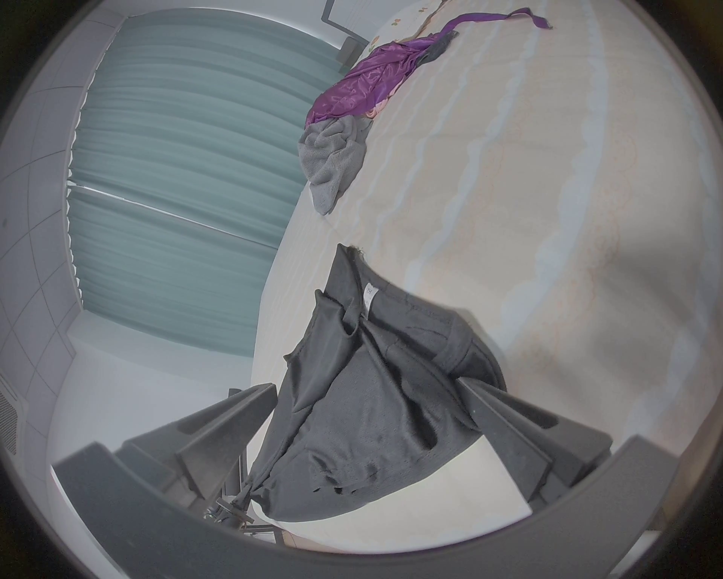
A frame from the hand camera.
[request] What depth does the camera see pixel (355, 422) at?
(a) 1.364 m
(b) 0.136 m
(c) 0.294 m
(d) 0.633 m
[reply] (b)
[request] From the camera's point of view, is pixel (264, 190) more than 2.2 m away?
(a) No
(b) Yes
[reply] (a)
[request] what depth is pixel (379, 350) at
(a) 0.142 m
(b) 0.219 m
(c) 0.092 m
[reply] (a)
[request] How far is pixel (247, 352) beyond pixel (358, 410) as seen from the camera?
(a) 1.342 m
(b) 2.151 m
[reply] (b)
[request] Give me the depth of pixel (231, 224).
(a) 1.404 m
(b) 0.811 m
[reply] (a)
